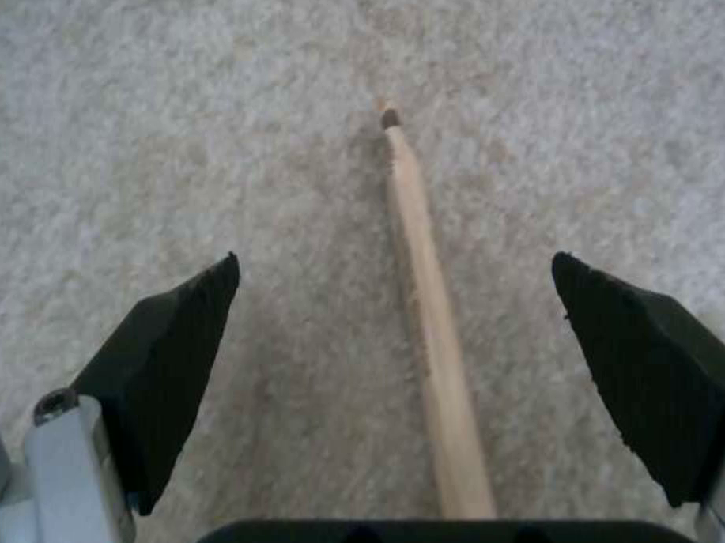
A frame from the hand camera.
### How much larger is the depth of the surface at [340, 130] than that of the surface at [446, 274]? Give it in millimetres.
approximately 22 mm

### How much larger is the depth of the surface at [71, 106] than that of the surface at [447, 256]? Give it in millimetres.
approximately 21 mm

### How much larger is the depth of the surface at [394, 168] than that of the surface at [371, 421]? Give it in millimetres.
approximately 21 mm

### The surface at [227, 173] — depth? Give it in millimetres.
approximately 139 mm

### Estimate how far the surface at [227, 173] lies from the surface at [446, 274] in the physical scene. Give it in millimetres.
approximately 82 mm

